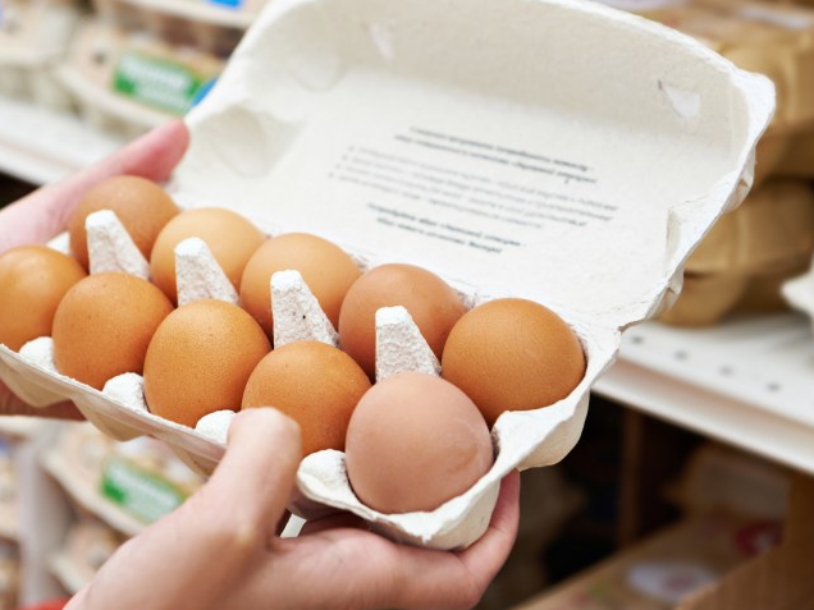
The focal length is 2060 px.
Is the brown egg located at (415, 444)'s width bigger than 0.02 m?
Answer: Yes
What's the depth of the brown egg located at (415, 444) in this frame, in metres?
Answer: 0.592 m
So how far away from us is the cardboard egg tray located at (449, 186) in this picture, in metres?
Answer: 0.727 m
